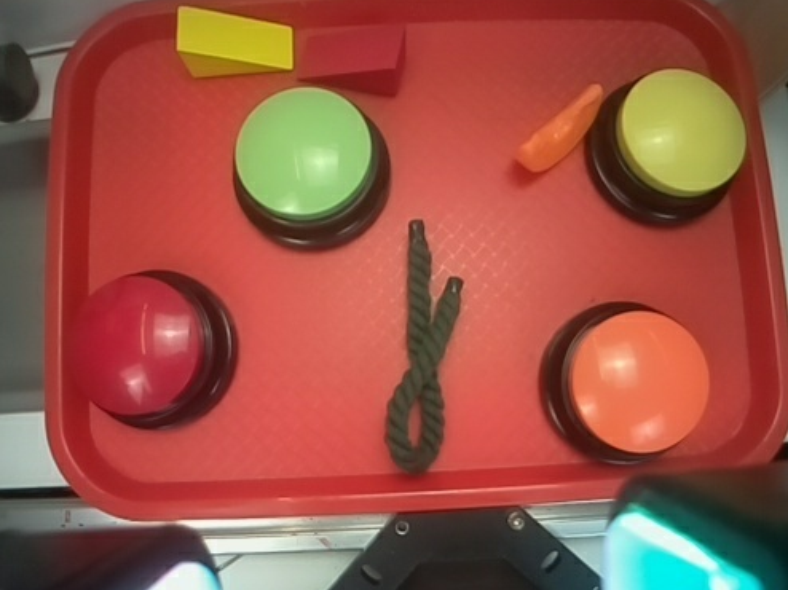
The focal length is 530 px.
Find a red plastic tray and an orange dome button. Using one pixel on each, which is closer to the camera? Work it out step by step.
Red plastic tray: at (501, 50), depth ≈ 30.6 cm
Orange dome button: at (640, 369), depth ≈ 26.0 cm
Depths: 26.0 < 30.6
Answer: orange dome button
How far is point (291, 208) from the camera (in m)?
0.270
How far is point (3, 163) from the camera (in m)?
0.308
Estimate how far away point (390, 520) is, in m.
0.273
